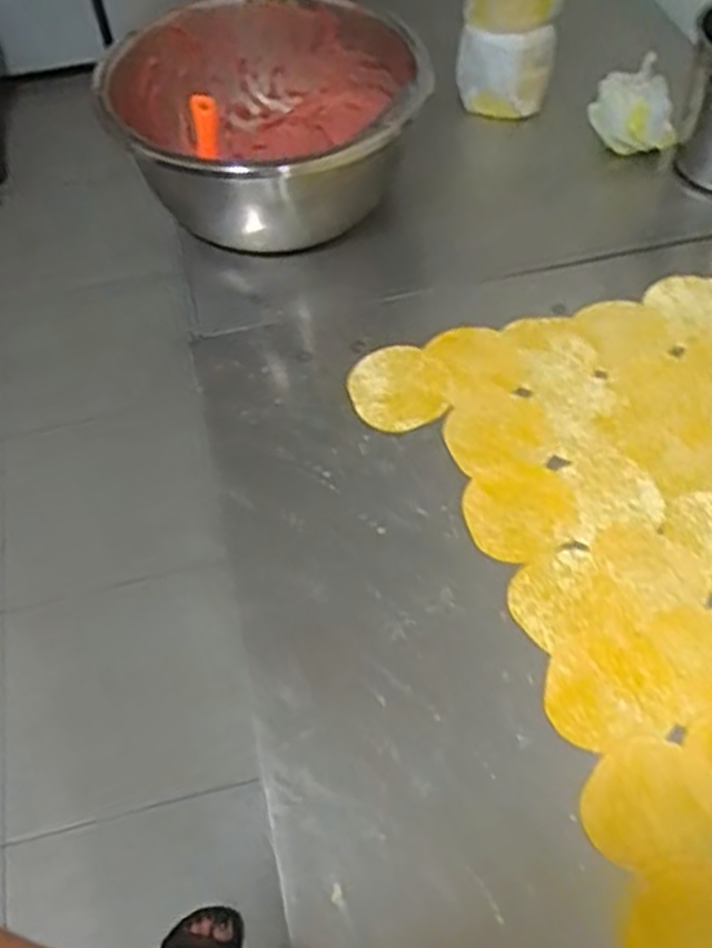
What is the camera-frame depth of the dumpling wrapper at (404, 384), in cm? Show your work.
Edge pixels: (346, 389), (446, 389)
Physical span across the line of sight ≈ 8.2 cm
Apparent span = 446 - 346 = 100 px
Focal length ≈ 890 px
Depth = focal length × physical span / apparent span = 890 × 8.2 / 100 = 73.0 cm
